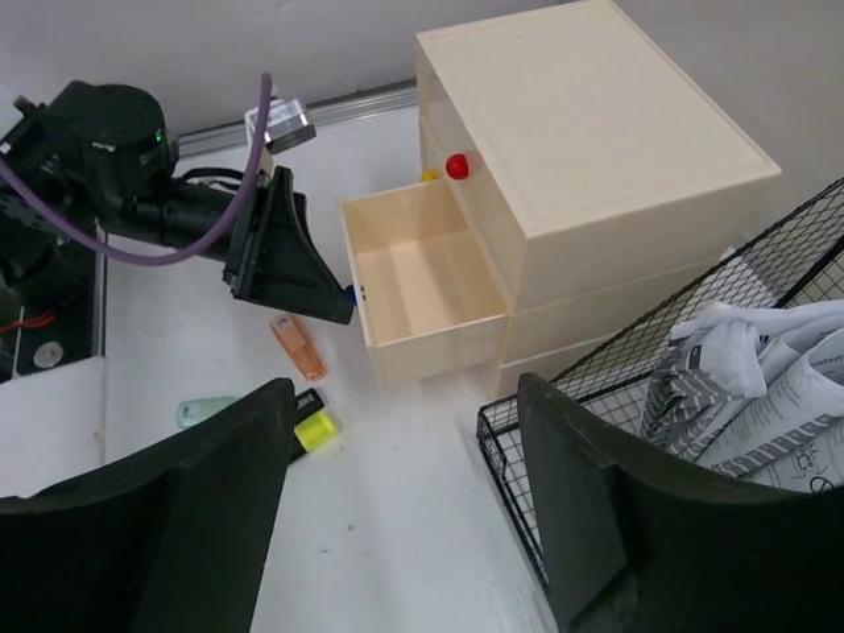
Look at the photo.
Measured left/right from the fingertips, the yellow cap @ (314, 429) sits 0.095 metres to the left.
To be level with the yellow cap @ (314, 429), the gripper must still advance 0.149 metres.
